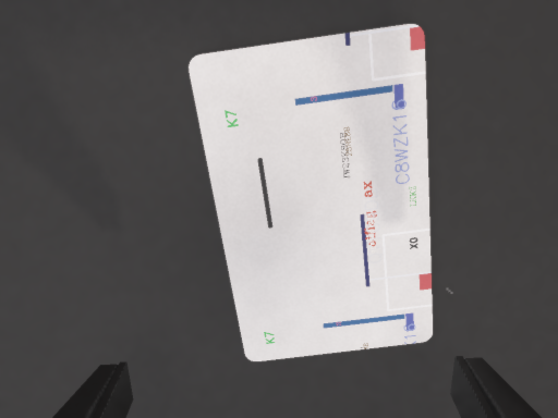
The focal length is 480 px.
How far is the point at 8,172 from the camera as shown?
4.70 inches

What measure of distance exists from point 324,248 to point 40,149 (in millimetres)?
75

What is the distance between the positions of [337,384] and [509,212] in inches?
2.74

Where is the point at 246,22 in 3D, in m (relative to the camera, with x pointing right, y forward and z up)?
(-0.007, 0.107, 0.042)

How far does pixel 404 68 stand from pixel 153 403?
119 millimetres

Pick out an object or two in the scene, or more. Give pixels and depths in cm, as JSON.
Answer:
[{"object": "card", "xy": [322, 188], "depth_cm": 12.0}]

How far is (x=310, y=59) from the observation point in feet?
0.358

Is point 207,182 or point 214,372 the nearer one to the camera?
point 207,182

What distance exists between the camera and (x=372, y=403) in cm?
14.6

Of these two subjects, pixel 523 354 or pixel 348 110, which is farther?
pixel 523 354

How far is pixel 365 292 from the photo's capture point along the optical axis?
13.1cm

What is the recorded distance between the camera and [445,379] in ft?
0.468

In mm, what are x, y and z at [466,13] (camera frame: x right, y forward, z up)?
(42, 107, 44)

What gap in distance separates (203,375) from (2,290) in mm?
61

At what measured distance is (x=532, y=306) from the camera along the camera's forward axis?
0.134 metres

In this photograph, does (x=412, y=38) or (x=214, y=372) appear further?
(x=214, y=372)

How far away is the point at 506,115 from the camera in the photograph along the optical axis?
0.115 meters

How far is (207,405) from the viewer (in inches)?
5.74
